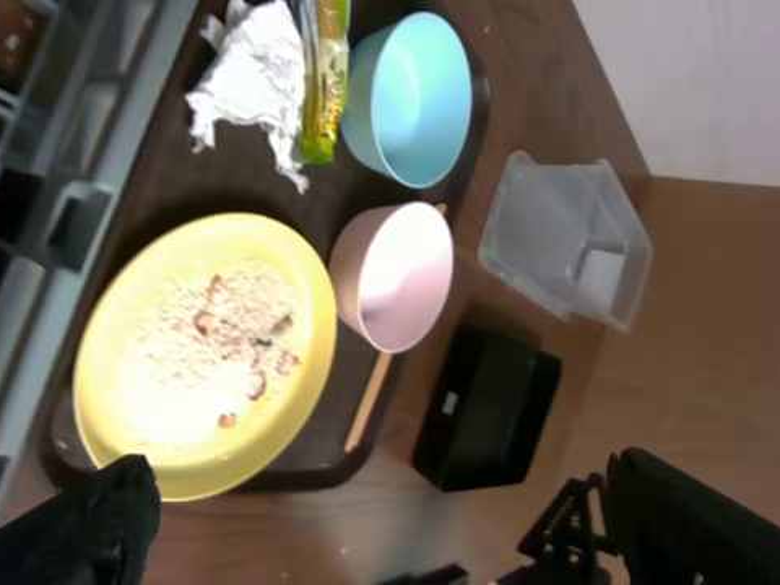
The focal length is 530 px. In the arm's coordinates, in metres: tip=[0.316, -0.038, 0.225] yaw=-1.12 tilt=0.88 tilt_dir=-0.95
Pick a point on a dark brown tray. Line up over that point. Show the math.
Dark brown tray: at (187, 186)
Where the gripper would land: (65, 306)
Error right in the picture ≈ 0.106 m
Error up in the picture ≈ 0.022 m
Picture right, in the arm's axes = (cos(yaw), sin(yaw)) = (cos(-1.12), sin(-1.12)) = (0.436, -0.900)
Picture up, in the arm's axes = (-sin(yaw), cos(yaw)) = (0.900, 0.436)
Move = error right × picture right + error up × picture up = 0.106 × (0.436, -0.900) + 0.022 × (0.900, 0.436) = (0.066, -0.086) m
New position = tip + move = (0.316, -0.038) + (0.066, -0.086) = (0.382, -0.124) m
Distance to move = √(0.066² + (-0.086)²) = 0.108 m
Lined up before moving (within 0.02 m)? 0.108 ≥ 0.02, so no
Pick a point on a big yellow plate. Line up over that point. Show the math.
Big yellow plate: at (228, 238)
Where the gripper would land: (65, 306)
Error right in the picture ≈ 0.128 m
Error up in the picture ≈ -0.012 m (as if seen from straight overhead; perspective puts the point's pixel above the landing spot)
Picture right, in the arm's axes = (cos(yaw), sin(yaw)) = (cos(-1.12), sin(-1.12)) = (0.436, -0.900)
Picture up, in the arm's axes = (-sin(yaw), cos(yaw)) = (0.900, 0.436)
Move = error right × picture right + error up × picture up = 0.128 × (0.436, -0.900) + (-0.012) × (0.900, 0.436) = (0.045, -0.120) m
New position = tip + move = (0.316, -0.038) + (0.045, -0.120) = (0.361, -0.158) m
Distance to move = √(0.045² + (-0.120)²) = 0.128 m
Lined up before moving (within 0.02 m)? 0.128 ≥ 0.02, so no
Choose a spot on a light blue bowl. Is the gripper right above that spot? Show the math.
Light blue bowl: at (408, 108)
Where the gripper would land: (65, 306)
Error right in the picture ≈ 0.310 m
Error up in the picture ≈ 0.068 m
Picture right, in the arm's axes = (cos(yaw), sin(yaw)) = (cos(-1.12), sin(-1.12)) = (0.436, -0.900)
Picture up, in the arm's axes = (-sin(yaw), cos(yaw)) = (0.900, 0.436)
Move = error right × picture right + error up × picture up = 0.310 × (0.436, -0.900) + 0.068 × (0.900, 0.436) = (0.196, -0.249) m
New position = tip + move = (0.316, -0.038) + (0.196, -0.249) = (0.512, -0.287) m
Distance to move = √(0.196² + (-0.249)²) = 0.317 m
Lined up (within 0.02 m)? 0.317 ≥ 0.02, so no
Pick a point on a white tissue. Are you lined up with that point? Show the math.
White tissue: at (249, 91)
Where the gripper would land: (65, 306)
Error right in the picture ≈ 0.137 m
Error up in the picture ≈ 0.074 m
Picture right, in the arm's axes = (cos(yaw), sin(yaw)) = (cos(-1.12), sin(-1.12)) = (0.436, -0.900)
Picture up, in the arm's axes = (-sin(yaw), cos(yaw)) = (0.900, 0.436)
Move = error right × picture right + error up × picture up = 0.137 × (0.436, -0.900) + 0.074 × (0.900, 0.436) = (0.126, -0.091) m
New position = tip + move = (0.316, -0.038) + (0.126, -0.091) = (0.442, -0.129) m
Distance to move = √(0.126² + (-0.091)²) = 0.155 m
Lined up (within 0.02 m)? 0.155 ≥ 0.02, so no
